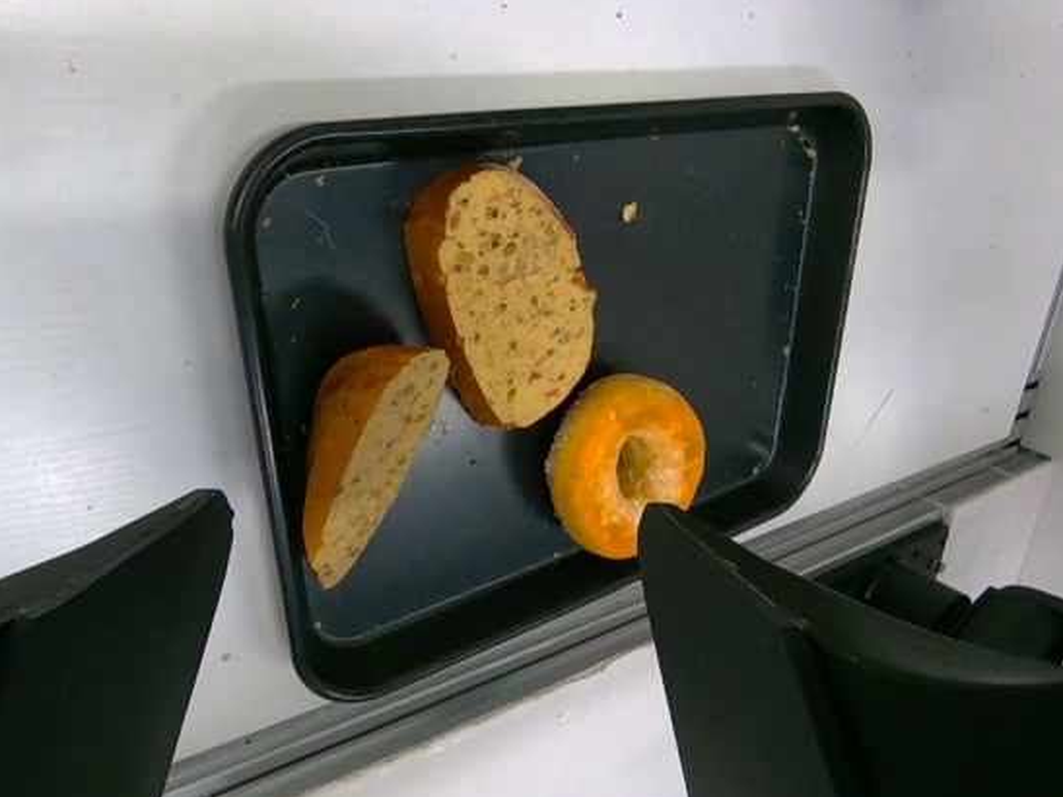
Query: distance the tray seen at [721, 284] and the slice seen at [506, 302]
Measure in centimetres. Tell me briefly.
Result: Close to 15.7cm.
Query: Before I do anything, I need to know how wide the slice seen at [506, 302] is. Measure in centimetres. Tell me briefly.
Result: Close to 7.0cm.
